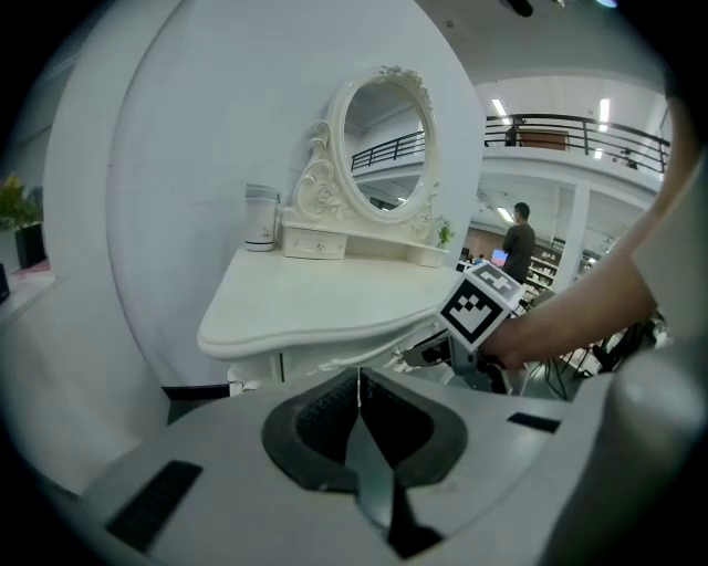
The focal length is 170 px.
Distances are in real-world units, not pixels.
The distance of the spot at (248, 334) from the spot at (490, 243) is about 700 cm.
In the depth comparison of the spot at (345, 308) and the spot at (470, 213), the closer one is the spot at (345, 308).
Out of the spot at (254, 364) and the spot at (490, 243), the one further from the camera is the spot at (490, 243).
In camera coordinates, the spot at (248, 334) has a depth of 14 cm.
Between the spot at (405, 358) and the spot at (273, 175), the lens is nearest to the spot at (405, 358).
